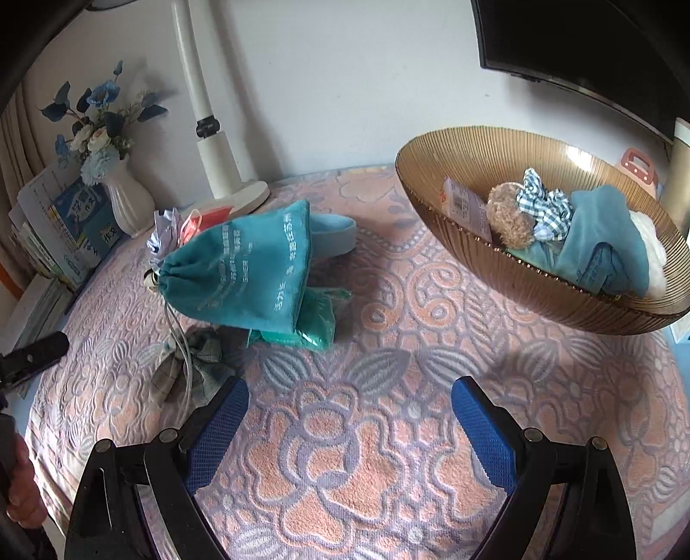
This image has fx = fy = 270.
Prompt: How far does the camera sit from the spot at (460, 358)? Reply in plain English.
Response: In camera coordinates, the spot at (460, 358) has a depth of 14 cm.

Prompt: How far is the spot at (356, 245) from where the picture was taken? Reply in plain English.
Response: The photo places the spot at (356, 245) at a depth of 22 cm.

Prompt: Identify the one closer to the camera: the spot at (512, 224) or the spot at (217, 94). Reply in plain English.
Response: Comparing the spot at (512, 224) with the spot at (217, 94), the nearer to the camera is the spot at (512, 224).

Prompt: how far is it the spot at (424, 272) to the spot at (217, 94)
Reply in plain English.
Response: The real-world distance between the spot at (424, 272) and the spot at (217, 94) is approximately 41 cm.

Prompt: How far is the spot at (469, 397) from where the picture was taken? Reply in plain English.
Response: The depth of the spot at (469, 397) is 9 cm.

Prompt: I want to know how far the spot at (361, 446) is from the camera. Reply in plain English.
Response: Along the camera's viewing axis, the spot at (361, 446) is 12 cm out.

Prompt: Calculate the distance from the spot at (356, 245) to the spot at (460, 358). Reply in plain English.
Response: The distance from the spot at (356, 245) to the spot at (460, 358) is 13 cm.

